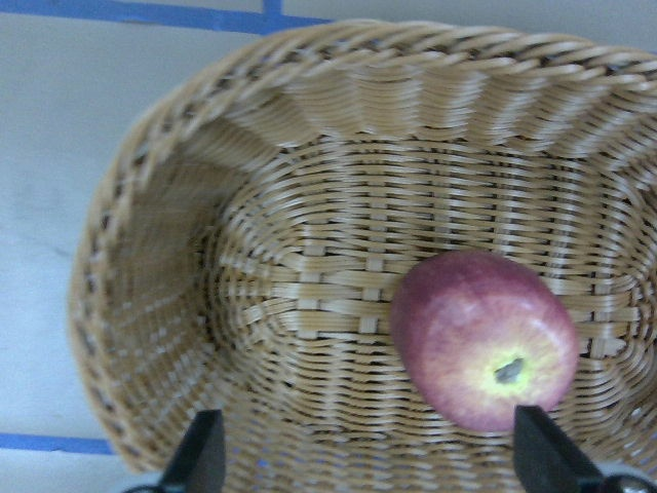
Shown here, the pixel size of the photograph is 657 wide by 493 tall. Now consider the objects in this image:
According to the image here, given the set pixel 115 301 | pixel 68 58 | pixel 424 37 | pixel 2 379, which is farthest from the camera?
pixel 2 379

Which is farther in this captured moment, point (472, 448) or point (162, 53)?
point (472, 448)

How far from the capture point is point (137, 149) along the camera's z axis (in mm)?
173

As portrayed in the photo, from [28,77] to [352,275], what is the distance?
0.188 m

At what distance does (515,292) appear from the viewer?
0.604ft

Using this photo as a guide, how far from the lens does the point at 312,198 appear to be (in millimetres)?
233

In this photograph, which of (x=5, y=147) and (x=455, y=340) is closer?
(x=455, y=340)

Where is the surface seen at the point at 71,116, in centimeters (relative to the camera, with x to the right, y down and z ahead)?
(-13.0, -6.6, 23.8)

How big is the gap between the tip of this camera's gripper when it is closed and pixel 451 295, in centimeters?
6.0

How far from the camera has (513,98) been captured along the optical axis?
0.635 feet

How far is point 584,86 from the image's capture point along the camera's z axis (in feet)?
0.594

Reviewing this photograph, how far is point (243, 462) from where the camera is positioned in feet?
0.772

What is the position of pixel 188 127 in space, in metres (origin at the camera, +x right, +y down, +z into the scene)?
(-0.051, -0.044, 0.173)

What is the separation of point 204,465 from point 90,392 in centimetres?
9.5

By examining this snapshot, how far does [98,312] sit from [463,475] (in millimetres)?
201

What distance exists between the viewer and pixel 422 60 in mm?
170

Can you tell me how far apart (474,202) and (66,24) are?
8.58 inches

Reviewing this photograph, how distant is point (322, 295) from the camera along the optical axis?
0.795ft

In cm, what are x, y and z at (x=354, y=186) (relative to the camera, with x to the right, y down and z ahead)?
(1.2, -3.0, 23.4)

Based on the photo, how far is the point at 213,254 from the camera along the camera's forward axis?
0.788 feet

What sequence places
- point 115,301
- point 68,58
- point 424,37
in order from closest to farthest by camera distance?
point 424,37 → point 115,301 → point 68,58

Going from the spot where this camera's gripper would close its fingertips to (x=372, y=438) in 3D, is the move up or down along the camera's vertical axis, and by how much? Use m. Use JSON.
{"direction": "down", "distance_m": 0.047}

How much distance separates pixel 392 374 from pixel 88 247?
15.9 centimetres

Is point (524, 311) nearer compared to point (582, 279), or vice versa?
point (524, 311)

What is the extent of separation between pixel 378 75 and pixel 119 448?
0.609 ft

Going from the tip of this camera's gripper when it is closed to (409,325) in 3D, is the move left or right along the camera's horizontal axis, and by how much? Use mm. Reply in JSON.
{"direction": "right", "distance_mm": 21}

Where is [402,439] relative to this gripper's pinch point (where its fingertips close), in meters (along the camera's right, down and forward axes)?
(0.028, 0.047, 0.102)
